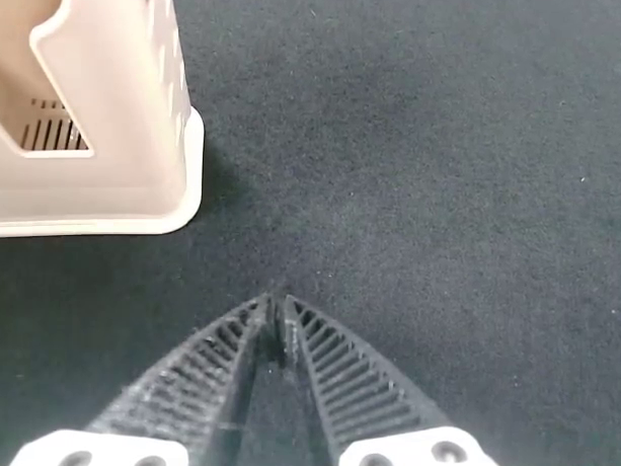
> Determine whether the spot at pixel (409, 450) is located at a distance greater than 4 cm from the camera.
yes
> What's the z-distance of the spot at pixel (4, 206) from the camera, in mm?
172 mm
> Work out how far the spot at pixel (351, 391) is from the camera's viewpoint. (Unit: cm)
10 cm
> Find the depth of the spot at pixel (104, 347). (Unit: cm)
18 cm
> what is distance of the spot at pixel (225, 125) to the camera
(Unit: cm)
22 cm
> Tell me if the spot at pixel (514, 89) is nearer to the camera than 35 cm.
yes
